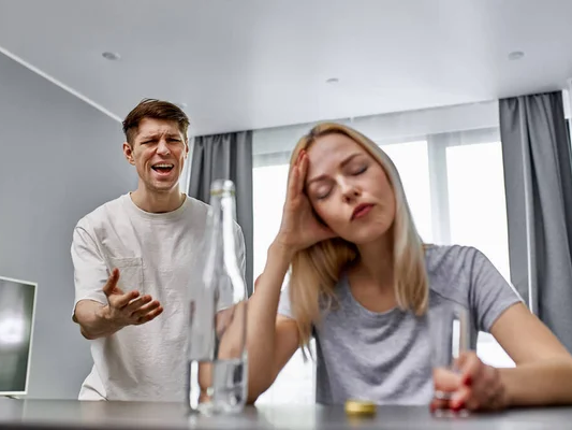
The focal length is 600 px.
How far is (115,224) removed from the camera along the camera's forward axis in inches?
82.5

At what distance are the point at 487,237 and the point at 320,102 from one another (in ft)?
5.25

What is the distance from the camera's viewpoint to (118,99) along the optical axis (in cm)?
447

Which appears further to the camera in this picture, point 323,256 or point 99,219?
point 99,219

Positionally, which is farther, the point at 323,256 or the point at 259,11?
the point at 259,11

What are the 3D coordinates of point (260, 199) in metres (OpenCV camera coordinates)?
(-0.22, -0.13, 5.13)

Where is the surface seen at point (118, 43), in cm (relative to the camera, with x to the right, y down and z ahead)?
(-102, -104, 368)

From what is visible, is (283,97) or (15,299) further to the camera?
(283,97)

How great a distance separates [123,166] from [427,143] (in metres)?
2.44

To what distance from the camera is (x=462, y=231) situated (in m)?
4.54

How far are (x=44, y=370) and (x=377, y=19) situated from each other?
292 centimetres

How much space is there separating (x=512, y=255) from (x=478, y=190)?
1.85 ft

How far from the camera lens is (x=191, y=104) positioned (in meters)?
4.61

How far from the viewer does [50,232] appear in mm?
3972

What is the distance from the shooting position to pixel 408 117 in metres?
4.84

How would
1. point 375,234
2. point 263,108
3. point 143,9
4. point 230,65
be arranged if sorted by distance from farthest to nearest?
point 263,108 > point 230,65 > point 143,9 > point 375,234

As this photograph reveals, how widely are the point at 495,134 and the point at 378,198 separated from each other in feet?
12.7

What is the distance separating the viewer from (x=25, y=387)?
3.41m

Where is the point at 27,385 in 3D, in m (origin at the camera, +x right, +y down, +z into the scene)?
(-1.49, 0.98, 3.49)

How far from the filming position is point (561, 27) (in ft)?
11.5

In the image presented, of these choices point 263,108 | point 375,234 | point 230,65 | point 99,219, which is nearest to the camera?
point 375,234

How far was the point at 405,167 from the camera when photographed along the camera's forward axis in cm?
482

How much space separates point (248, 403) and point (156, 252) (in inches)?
45.3
